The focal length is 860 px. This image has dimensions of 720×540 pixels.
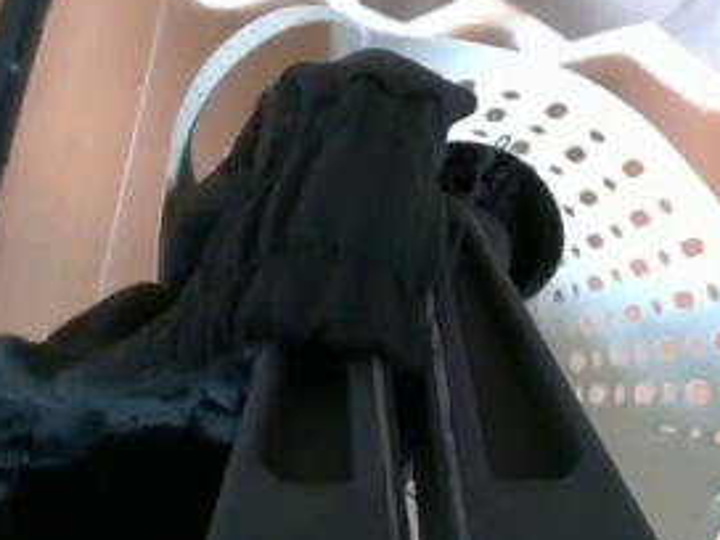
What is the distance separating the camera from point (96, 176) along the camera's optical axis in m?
0.832

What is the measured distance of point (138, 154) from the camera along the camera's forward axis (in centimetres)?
84.4

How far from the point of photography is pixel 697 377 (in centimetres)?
64.3

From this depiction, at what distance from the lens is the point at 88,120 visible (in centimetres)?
84.1

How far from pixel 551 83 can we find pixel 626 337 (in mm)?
236

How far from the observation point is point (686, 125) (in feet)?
3.171

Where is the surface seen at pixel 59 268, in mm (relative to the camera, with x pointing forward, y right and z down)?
(808, -284, -2)

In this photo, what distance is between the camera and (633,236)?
0.671 m

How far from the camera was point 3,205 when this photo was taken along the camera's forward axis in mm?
810

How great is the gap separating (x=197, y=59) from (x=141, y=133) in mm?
99

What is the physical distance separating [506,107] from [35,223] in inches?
17.95

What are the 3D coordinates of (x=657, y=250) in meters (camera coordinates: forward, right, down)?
(0.654, 0.222, -0.015)

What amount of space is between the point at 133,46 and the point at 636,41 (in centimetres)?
53.1

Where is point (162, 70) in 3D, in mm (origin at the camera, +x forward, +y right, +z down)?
(867, -200, -204)

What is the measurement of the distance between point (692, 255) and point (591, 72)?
15.72 inches

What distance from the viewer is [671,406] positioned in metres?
0.669

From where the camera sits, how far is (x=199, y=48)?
2.893 ft
